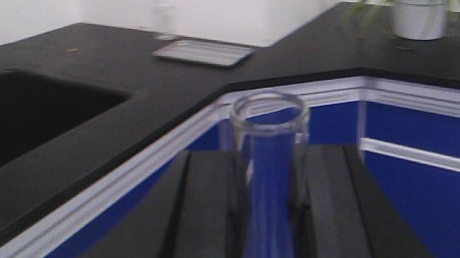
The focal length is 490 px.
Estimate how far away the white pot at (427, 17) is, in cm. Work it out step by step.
Actual size: about 15.0 cm
Endpoints: (392, 17), (446, 17)
Size in pixels = 446 - 392 = 54 px
Depth = focal length * actual size / size in pixels = 490 * 15.0 / 54 = 136.1 cm
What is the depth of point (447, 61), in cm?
126.8
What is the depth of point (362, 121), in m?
1.310
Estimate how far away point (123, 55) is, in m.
1.331
